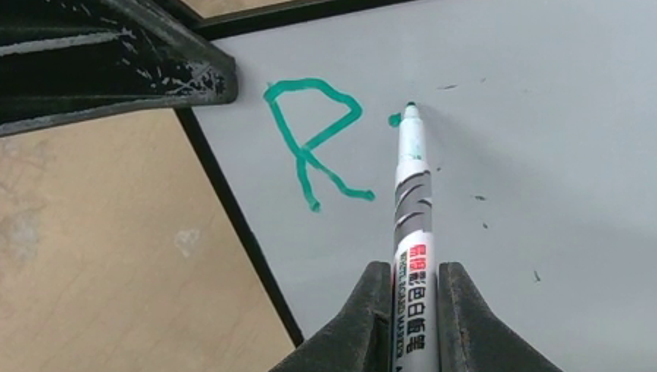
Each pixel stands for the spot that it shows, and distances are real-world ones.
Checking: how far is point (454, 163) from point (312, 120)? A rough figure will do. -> about 5 cm
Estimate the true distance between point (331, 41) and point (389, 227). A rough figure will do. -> about 8 cm
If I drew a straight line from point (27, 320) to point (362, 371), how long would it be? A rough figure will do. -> about 38 cm
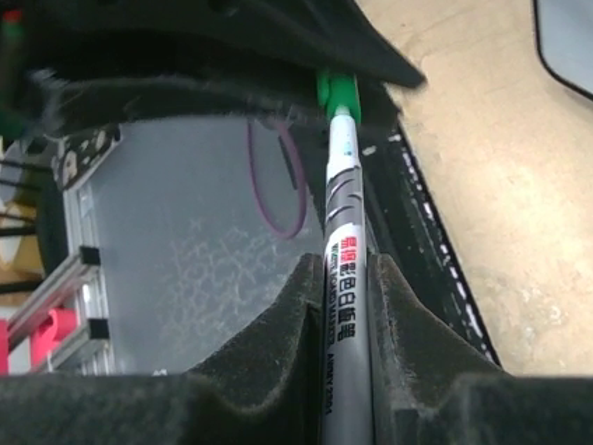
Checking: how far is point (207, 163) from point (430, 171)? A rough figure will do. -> about 31 cm
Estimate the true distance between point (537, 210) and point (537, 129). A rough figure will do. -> about 6 cm
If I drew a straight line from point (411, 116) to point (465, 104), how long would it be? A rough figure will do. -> about 5 cm
